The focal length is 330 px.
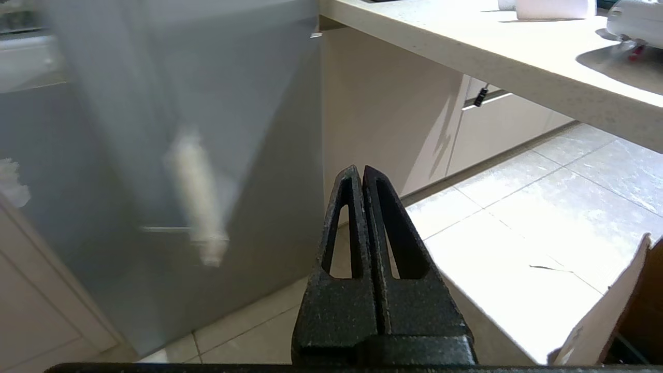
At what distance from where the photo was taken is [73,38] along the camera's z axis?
0.52 metres

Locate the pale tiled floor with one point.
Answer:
[518, 228]

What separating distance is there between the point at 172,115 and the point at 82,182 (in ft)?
0.69

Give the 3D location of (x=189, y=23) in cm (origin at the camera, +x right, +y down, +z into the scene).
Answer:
(-25.7, -29.0, 60.0)

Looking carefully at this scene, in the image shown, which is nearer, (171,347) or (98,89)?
(98,89)

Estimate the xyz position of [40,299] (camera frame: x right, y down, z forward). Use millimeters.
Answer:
(-706, 276, 805)

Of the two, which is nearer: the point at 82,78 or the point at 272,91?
the point at 82,78

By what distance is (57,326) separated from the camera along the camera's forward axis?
2.859ft

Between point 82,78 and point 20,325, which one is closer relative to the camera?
point 82,78

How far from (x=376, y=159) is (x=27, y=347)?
3.847 ft

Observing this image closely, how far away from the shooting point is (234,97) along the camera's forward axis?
722mm

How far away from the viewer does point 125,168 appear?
2.189ft

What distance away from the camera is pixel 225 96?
0.71m

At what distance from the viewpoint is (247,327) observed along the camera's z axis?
109.7cm

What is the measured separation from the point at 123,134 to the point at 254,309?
74.7cm

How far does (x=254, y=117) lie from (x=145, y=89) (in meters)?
0.23

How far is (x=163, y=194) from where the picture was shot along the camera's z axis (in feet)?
2.43

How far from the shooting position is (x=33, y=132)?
55.2 centimetres
